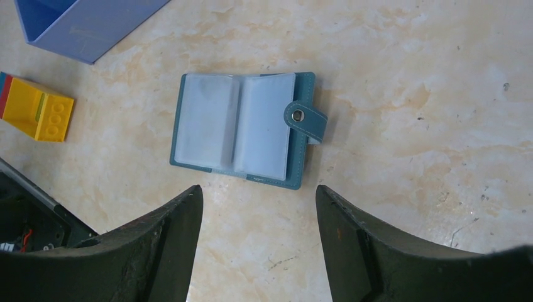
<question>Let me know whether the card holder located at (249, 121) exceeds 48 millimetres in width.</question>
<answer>Yes.</answer>
